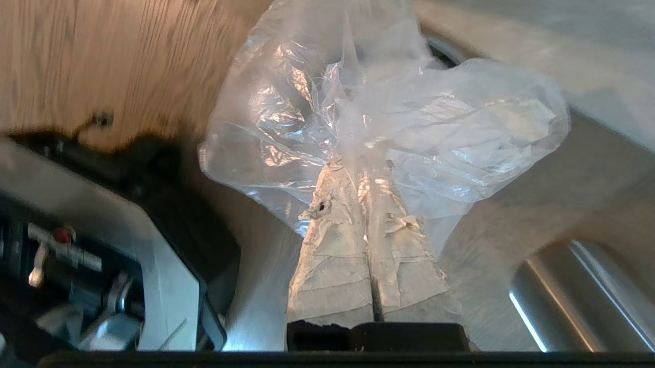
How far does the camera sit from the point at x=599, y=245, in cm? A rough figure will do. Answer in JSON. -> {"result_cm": 61}
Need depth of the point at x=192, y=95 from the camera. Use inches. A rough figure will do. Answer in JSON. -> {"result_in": 26}
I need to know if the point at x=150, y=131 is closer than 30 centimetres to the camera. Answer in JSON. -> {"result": false}
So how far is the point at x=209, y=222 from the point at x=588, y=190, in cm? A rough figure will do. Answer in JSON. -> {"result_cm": 70}
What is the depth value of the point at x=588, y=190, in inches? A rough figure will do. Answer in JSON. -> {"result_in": 23}
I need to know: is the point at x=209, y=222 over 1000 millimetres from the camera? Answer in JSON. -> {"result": false}
